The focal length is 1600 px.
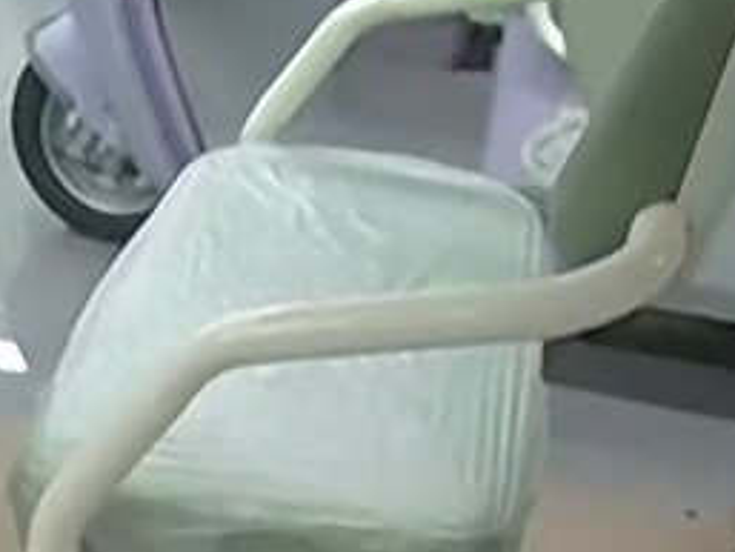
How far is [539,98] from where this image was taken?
204.9 centimetres

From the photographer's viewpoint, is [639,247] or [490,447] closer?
[639,247]

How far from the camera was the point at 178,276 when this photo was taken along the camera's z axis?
1.24 m

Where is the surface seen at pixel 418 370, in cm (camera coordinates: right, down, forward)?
(3.4, 6.3, 106.9)

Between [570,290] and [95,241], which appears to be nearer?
[570,290]

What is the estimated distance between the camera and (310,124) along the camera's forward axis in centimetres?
251.8

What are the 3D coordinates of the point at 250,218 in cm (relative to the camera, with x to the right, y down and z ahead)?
(-9.8, -4.8, 132.7)

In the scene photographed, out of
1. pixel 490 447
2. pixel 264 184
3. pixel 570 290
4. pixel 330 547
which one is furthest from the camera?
pixel 264 184

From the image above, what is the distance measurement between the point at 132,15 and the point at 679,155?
1.31 meters

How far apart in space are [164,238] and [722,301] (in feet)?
3.22

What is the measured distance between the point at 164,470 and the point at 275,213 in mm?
377

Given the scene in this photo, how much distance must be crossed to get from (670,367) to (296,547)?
4.209 feet

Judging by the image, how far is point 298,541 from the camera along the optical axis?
968mm

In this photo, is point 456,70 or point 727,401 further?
point 456,70

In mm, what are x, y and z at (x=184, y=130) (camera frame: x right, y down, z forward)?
(-254, -202, 2208)

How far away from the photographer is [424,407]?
41.93 inches

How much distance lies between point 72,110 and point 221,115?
0.39m

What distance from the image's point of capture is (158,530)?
39.46 inches

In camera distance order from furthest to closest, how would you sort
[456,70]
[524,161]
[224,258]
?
[456,70]
[524,161]
[224,258]

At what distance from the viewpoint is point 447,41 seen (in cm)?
235.3

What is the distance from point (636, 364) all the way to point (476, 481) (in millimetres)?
1147

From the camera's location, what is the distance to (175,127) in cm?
221.4

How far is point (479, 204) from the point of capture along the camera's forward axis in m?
1.40
